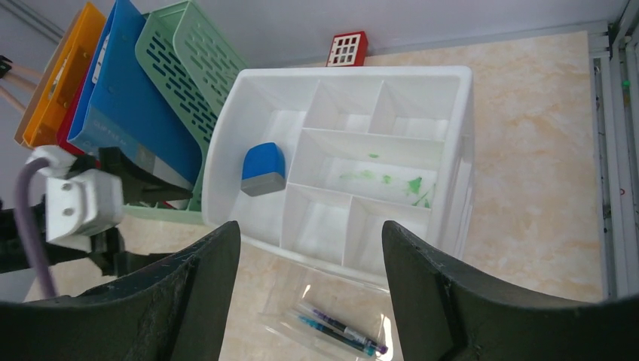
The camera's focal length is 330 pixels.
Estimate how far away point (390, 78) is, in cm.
27.2
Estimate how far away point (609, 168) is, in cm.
41.6
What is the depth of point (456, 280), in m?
0.080
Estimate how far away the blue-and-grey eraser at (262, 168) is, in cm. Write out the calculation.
Real size ≈ 5.5 cm
Edges: (262, 144), (262, 194)
Size in the image = 194 − 144 = 50 px
Depth = focal length × real size / size in the image = 330 × 5.5 / 50 = 36.3 cm
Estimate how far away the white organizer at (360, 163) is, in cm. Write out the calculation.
Real size ≈ 18.1 cm
Edges: (338, 68), (338, 274)
Size in the image = 274 − 68 = 206 px
Depth = focal length × real size / size in the image = 330 × 18.1 / 206 = 29.0 cm
